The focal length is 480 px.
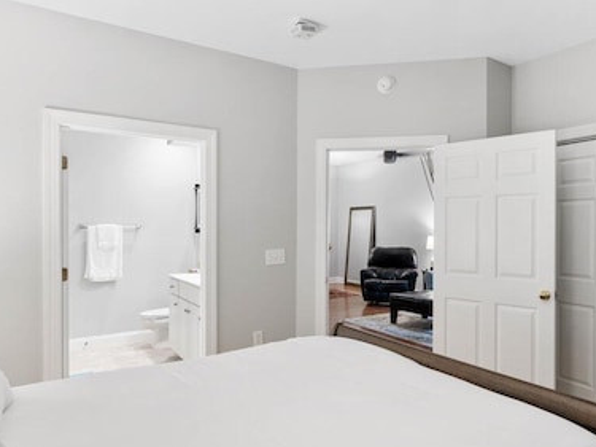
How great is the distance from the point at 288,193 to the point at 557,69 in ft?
7.23

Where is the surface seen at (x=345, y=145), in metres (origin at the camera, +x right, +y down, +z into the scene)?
(0.38, -0.61, 3.70)

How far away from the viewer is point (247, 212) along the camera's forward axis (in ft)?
11.9

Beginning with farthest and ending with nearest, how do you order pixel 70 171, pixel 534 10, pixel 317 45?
pixel 70 171
pixel 317 45
pixel 534 10

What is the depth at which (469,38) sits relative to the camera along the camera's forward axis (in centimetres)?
312

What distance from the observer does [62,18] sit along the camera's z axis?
300 cm

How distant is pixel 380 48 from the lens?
3334mm

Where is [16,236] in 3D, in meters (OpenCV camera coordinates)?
(-1.56, 0.07, 2.87)

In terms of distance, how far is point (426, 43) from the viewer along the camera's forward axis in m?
3.22

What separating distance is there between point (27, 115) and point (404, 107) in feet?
8.03

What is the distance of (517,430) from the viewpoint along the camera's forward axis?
1248mm

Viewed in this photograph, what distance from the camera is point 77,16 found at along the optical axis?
303cm

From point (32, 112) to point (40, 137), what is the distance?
0.15 meters

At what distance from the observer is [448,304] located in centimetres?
342

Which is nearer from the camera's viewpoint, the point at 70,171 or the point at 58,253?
the point at 58,253

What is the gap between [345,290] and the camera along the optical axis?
9.24 m

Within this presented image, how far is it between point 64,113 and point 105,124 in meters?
0.23

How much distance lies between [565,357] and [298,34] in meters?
2.89

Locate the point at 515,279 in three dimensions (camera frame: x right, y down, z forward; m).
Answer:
(1.45, 0.37, 3.03)

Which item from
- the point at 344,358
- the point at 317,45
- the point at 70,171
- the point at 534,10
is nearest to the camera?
the point at 344,358

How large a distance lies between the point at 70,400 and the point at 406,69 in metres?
3.03

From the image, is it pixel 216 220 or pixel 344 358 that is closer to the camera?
pixel 344 358
